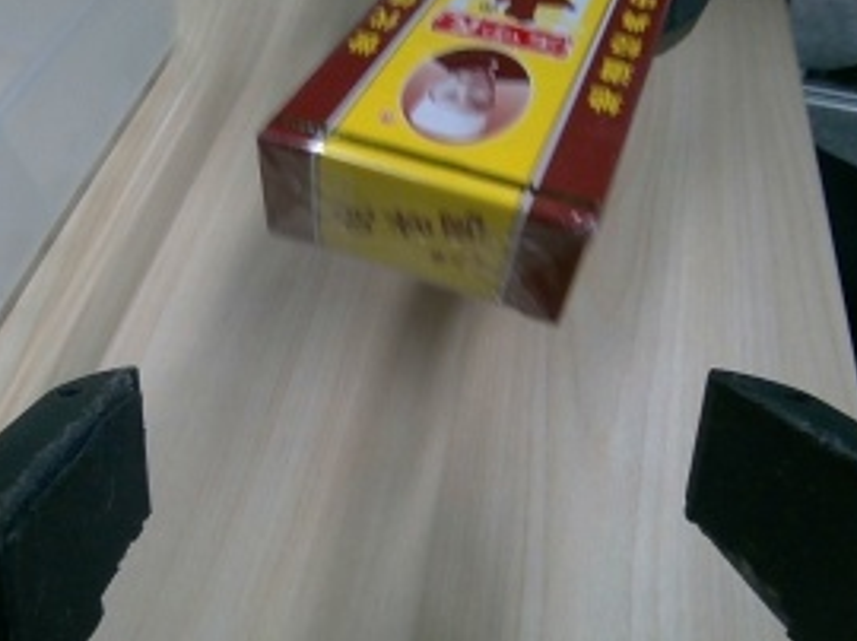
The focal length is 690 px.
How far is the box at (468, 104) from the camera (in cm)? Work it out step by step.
Actual size ≈ 5.9 cm
Opposite edges: (327, 59), (617, 153)
Size in pixels = √((617 - 327)² + (153 - 59)²) = 305 px
Depth = focal length × actual size / size in pixels = 690 × 5.9 / 305 = 13.3 cm
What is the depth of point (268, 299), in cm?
19.1
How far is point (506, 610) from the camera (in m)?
0.15
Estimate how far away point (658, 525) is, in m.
0.16
